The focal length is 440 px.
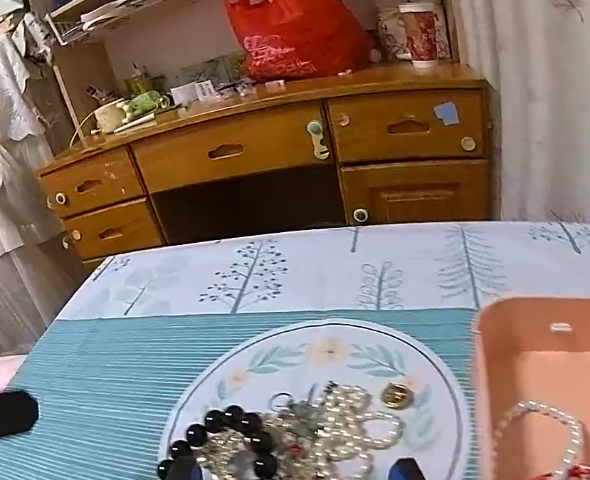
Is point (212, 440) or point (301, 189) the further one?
point (301, 189)

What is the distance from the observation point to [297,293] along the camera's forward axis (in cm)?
38.2

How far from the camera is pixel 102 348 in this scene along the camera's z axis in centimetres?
37.7

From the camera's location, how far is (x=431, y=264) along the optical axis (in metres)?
0.380

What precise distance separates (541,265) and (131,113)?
1.105m

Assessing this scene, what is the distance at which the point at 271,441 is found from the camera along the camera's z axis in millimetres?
223

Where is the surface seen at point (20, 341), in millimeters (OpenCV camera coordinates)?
(-1009, 311, 1344)

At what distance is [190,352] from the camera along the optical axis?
0.343m

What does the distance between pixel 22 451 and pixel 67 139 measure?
1250 millimetres

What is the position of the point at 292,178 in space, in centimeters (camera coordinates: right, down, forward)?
(-0.5, -16.0, 112.0)

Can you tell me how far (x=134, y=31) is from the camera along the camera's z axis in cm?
136.4

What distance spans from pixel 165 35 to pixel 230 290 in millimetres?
1292

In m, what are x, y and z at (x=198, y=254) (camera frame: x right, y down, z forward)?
(-0.110, 0.014, 0.494)

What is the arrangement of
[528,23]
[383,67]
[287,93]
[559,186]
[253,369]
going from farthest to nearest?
[383,67] → [287,93] → [559,186] → [528,23] → [253,369]

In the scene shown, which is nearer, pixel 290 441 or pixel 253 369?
pixel 290 441

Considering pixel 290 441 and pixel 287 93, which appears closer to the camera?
pixel 290 441

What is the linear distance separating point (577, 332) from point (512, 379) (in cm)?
5.9

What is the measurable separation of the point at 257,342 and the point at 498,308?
0.606 ft

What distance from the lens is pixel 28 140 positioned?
1.183m

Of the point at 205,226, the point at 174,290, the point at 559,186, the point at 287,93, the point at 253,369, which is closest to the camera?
the point at 253,369

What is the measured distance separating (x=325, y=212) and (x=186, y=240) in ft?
1.327

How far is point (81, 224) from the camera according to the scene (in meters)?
1.169

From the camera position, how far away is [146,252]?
535 millimetres
